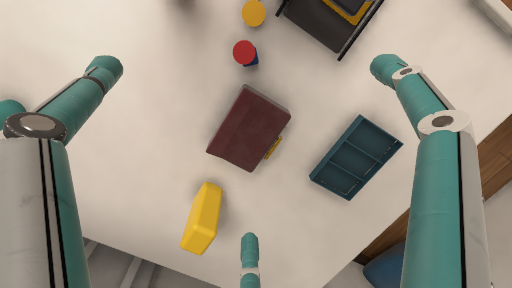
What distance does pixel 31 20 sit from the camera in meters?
0.510

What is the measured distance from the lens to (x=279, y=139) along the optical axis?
1.912 ft

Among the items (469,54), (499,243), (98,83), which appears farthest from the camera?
(499,243)

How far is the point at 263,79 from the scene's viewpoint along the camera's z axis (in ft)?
1.885

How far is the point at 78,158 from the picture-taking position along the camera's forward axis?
64.7 cm

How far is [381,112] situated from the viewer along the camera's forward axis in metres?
0.618

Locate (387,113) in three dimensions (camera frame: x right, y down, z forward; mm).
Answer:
(327, -76, 619)

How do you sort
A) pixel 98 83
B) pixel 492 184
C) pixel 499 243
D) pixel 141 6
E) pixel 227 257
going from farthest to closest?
pixel 492 184 → pixel 499 243 → pixel 227 257 → pixel 141 6 → pixel 98 83

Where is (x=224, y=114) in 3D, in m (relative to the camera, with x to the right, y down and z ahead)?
(-0.077, -0.072, 0.608)

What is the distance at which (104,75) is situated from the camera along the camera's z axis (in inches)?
5.03

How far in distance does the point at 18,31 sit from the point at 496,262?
7.935ft

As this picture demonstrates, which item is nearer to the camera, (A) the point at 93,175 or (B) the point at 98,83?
(B) the point at 98,83

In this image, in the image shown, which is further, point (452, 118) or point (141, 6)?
point (141, 6)

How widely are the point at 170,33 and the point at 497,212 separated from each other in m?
2.212

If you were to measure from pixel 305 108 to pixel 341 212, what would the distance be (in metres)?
0.354

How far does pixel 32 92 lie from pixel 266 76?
1.764 ft

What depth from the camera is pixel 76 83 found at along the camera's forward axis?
10.6 centimetres

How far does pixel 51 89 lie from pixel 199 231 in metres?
0.468

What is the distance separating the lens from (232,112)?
546mm

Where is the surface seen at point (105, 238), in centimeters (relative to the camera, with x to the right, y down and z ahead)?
(-46.3, 29.1, 76.7)

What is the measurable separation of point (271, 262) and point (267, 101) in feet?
1.861

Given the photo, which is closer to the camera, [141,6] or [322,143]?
[141,6]

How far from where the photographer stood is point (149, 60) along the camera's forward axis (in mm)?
549
